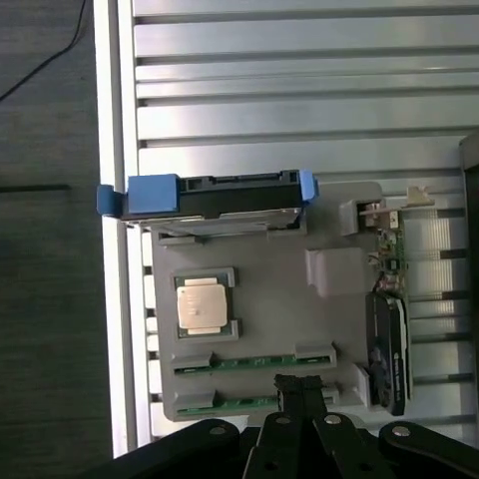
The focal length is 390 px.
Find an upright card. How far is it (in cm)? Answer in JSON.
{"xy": [389, 348], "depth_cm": 29.3}
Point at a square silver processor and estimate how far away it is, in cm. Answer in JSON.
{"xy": [204, 303], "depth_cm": 34.8}
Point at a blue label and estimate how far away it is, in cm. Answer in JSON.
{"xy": [153, 195], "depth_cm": 21.1}
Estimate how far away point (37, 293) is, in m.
1.194
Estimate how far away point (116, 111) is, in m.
0.374
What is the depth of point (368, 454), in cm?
8.8
